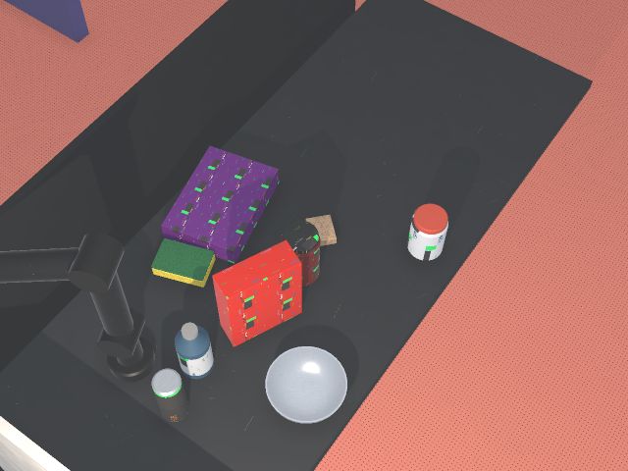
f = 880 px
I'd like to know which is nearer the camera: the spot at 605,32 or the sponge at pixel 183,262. the sponge at pixel 183,262
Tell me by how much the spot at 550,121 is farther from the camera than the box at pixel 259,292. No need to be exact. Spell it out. forty-five centimetres
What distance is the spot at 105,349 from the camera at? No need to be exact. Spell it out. one hundred sixty-three centimetres
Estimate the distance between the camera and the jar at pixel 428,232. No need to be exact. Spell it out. one hundred seventy-nine centimetres
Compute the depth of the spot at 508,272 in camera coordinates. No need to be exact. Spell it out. two hundred fifty-nine centimetres
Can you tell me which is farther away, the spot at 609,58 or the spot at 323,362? the spot at 609,58
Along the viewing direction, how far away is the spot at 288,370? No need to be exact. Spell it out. one hundred seventy-three centimetres
